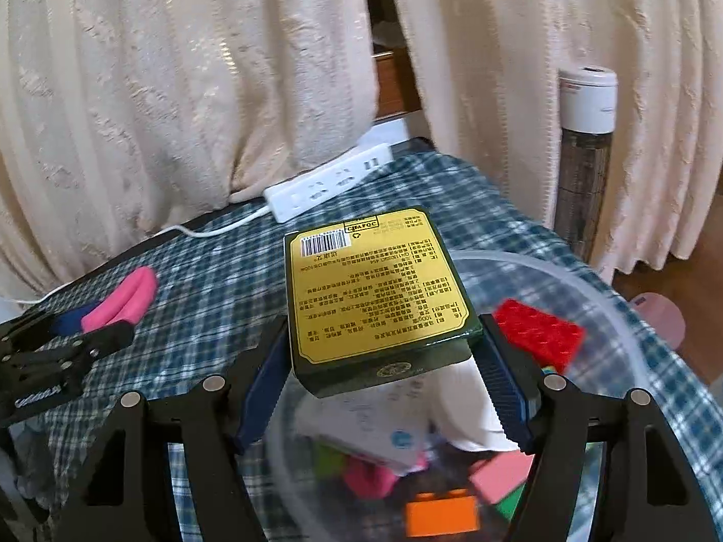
How wide is the yellow label, so I know how far to open the claw?
A) 18 mm
B) 58 mm
C) 32 mm
=> B) 58 mm
Work out how far the pink block at (505, 471) is from the camera's viewpoint.
A) 163 mm
B) 108 mm
=> B) 108 mm
